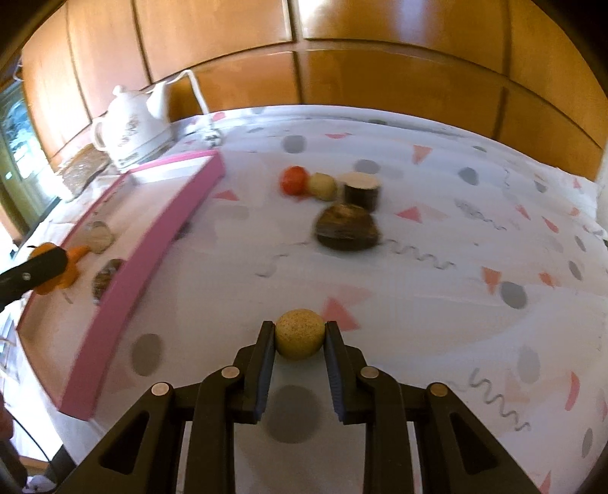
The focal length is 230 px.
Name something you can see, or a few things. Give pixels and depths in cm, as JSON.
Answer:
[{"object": "tablecloth", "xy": [437, 304], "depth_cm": 13.5}, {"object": "red fruit", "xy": [293, 179], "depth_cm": 20.6}, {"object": "small speckled ball fruit", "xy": [300, 333], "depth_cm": 10.5}]

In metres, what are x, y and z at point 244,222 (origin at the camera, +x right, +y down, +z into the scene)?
(-0.047, -0.037, 0.197)

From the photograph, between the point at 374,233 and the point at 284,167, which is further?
the point at 284,167

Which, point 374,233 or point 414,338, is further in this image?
point 374,233

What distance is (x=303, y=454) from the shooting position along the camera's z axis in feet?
0.284

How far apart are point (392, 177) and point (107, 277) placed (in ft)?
0.945

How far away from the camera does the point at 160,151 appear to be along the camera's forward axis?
37.3 centimetres

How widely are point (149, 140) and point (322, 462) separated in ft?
1.712

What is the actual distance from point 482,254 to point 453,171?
0.133 m

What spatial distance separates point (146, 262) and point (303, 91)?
0.397 m

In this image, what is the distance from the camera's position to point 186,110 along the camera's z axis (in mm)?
411

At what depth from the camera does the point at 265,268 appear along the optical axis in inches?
6.42

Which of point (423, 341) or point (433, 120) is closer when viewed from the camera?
point (423, 341)

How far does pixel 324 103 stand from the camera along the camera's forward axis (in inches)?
14.01

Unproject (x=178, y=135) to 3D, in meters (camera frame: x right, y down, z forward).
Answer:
(-0.274, -0.295, 0.419)

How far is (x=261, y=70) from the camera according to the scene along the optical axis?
0.323 metres

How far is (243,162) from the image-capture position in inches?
10.61

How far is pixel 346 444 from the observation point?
0.089m
